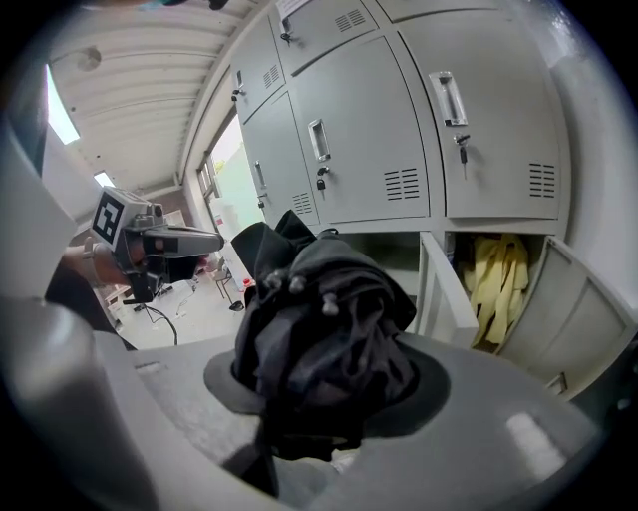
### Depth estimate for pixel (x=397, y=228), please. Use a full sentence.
Looking through the camera, pixel (x=397, y=228) is about 0.325 meters away.

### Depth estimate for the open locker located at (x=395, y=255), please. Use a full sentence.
Looking through the camera, the open locker located at (x=395, y=255) is about 0.656 meters away.

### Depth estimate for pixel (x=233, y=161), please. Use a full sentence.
Looking through the camera, pixel (x=233, y=161) is about 1.911 meters away.

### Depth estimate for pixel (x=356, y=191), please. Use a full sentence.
Looking through the camera, pixel (x=356, y=191) is about 0.343 meters away.

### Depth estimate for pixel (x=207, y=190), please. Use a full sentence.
Looking through the camera, pixel (x=207, y=190) is about 2.766 meters away.

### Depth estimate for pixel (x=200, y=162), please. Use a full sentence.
Looking through the camera, pixel (x=200, y=162) is about 2.530 meters away.

